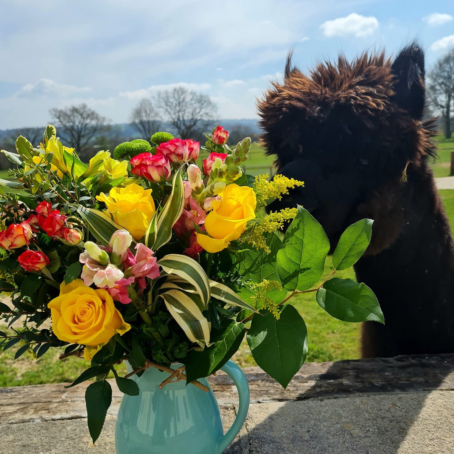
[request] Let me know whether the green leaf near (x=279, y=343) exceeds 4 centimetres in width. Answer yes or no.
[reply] yes
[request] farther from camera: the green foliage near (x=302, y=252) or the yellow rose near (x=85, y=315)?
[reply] It's the green foliage.
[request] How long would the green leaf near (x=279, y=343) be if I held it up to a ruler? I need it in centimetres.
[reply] Looks like 7.3 centimetres.
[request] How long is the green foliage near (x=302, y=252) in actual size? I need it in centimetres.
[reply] 7.4 centimetres end to end.
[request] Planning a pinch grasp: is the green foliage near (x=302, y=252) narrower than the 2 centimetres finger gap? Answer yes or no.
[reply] no
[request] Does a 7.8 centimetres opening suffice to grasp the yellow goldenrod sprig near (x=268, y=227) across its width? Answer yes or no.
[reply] yes
